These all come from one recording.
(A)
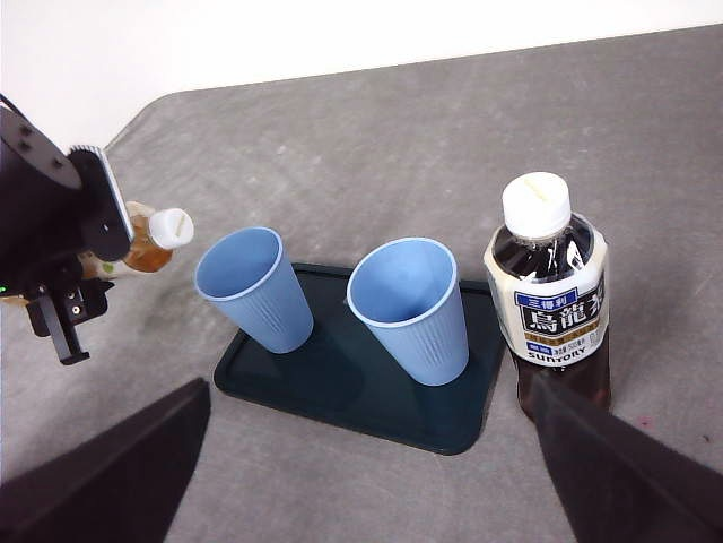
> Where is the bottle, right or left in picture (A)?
right
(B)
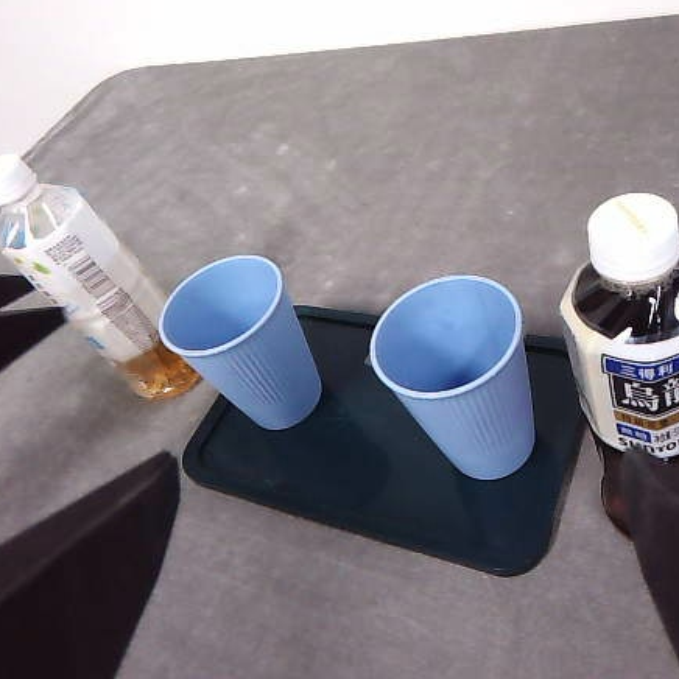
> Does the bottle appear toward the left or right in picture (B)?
left
